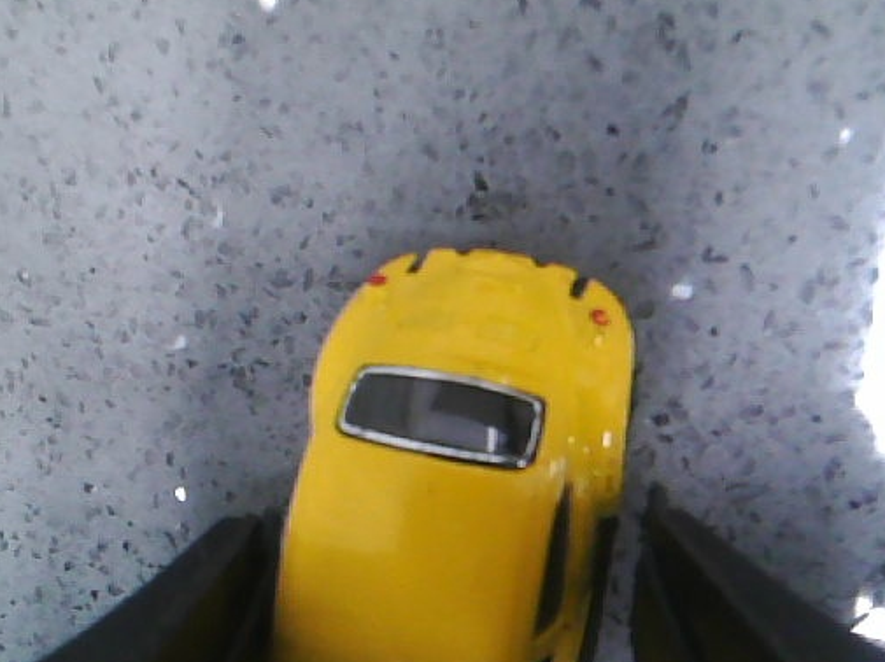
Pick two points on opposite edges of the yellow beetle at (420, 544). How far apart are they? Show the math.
Real size ≈ 4.2 cm
Edges: (286, 524), (592, 571)
Apparent size = √((592 − 286)² + (571 − 524)²) = 310 px
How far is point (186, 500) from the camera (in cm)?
16.3
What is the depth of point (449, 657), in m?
0.102
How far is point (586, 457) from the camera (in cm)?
11.3
